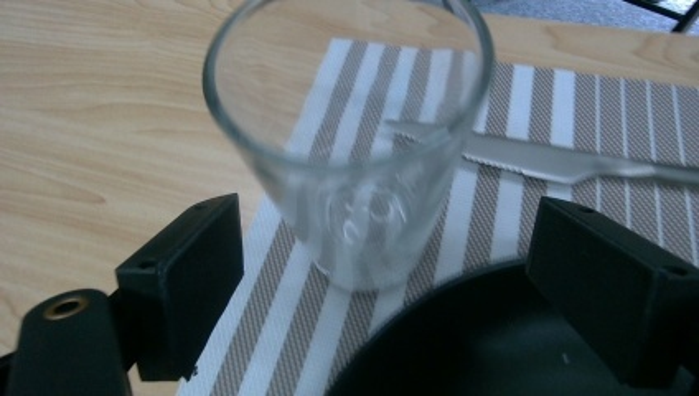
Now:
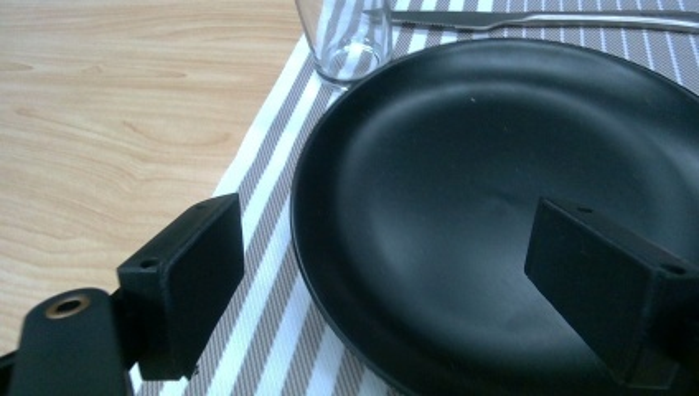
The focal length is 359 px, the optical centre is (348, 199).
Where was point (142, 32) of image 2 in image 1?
[48, 99]
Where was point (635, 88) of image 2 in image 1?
out of view
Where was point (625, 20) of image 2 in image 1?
out of view
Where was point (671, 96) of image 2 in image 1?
out of view
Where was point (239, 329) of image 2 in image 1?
out of view
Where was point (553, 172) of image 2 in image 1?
out of view
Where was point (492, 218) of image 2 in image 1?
out of view
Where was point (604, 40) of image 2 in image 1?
out of view
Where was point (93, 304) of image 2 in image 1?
on the gripper
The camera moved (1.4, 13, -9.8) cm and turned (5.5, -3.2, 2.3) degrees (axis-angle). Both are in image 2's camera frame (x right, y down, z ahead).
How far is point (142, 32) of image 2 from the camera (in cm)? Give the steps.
Same point in image 1: (48, 99)
Lens distortion: small
With the camera's turn undone = (48, 99) rotated by (-5.5, 3.2, -2.3) degrees = (83, 150)
Disparity in y = 150 - 32 = 118 px
Pixels from centre = 150 - 199 = -49 px
Depth = (focal length * move down - pixels from centre * move ahead) / disparity = (359 * 13 - (-49) * (-9.8)) / 118 = (4667 - 480.2) / 118 = 4186.8 / 118 = 35.5 cm
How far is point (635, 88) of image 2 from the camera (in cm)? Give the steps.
Same point in image 1: out of view, so can't triangulate
Depth by eye: about 19.8 cm
